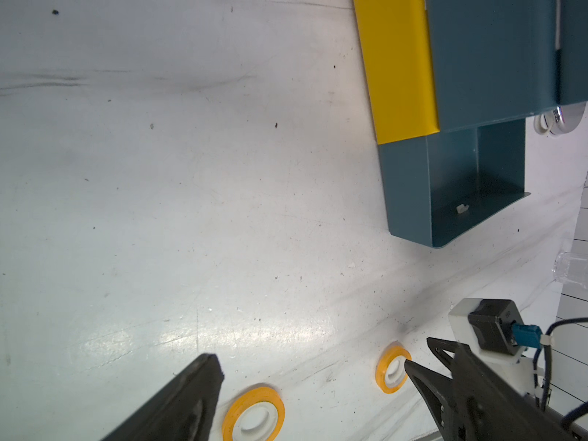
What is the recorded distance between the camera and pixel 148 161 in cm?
18.0

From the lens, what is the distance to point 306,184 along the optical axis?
0.748 ft

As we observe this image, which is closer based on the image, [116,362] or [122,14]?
[122,14]

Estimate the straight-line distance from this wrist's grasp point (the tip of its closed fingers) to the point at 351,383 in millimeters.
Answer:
235

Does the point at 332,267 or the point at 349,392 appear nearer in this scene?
the point at 332,267

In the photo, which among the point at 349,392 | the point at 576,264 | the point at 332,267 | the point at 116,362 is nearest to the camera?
the point at 116,362

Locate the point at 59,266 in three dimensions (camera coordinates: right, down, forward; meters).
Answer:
(-0.139, 0.026, 0.169)

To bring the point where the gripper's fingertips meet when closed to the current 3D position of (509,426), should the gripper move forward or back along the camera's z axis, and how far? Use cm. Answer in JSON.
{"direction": "back", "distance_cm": 3.7}

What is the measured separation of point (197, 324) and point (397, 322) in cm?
23.4

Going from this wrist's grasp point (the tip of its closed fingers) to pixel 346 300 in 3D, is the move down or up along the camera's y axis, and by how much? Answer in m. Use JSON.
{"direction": "down", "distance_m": 0.031}

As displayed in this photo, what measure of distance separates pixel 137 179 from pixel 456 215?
31.2cm

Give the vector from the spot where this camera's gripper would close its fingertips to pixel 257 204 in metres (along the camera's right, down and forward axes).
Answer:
(-0.041, -0.063, 0.118)

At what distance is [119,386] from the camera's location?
0.624 feet

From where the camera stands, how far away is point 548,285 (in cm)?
51.4

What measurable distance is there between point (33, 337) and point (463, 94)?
310mm

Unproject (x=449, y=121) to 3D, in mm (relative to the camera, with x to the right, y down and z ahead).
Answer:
(116, -70, 171)

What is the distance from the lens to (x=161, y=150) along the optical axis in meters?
0.181

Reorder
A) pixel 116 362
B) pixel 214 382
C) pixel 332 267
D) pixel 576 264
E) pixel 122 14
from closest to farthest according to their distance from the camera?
pixel 214 382 < pixel 122 14 < pixel 116 362 < pixel 332 267 < pixel 576 264

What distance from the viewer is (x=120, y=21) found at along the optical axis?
0.542 ft

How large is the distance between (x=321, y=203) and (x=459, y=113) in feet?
0.426

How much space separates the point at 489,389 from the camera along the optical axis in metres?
0.065

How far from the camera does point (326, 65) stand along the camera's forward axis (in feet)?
0.725

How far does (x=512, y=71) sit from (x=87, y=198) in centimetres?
26.8

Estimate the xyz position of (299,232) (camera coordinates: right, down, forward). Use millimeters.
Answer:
(7, 11, 231)

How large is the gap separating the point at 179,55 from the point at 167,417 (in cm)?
19.2

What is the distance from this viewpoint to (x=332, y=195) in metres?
0.240

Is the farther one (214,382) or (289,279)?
(289,279)
